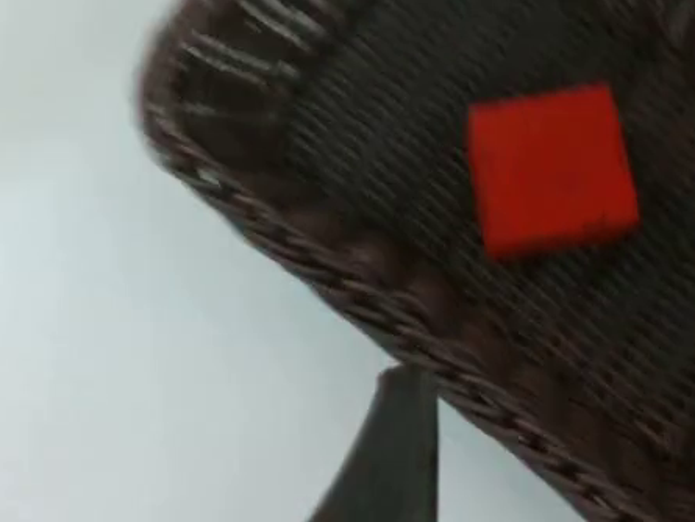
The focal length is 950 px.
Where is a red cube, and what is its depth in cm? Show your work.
Pixel: (547, 153)
Opposite edges: (475, 184), (627, 158)
Apparent span = sqrt((627 - 475)^2 + (184 - 158)^2) = 154 px
True span ≈ 5.3 cm
Distance = focal length * true span / apparent span = 950 * 5.3 / 154 = 32.7 cm
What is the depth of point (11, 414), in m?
0.377
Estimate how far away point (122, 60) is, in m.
0.411
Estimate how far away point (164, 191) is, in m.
0.396
